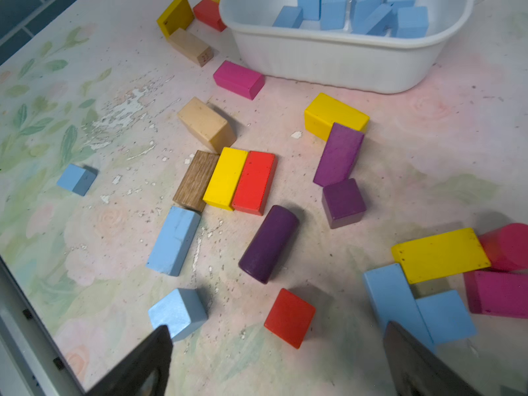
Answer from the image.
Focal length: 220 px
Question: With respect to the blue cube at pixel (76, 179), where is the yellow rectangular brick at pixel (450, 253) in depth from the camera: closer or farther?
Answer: Closer.

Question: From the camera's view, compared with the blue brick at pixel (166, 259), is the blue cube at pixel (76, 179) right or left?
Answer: Left.

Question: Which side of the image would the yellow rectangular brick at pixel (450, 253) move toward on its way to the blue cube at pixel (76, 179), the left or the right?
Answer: Left.

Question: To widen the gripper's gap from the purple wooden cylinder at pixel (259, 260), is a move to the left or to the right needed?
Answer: Right.

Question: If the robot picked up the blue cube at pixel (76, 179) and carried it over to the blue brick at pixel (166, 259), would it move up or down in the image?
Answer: Down.

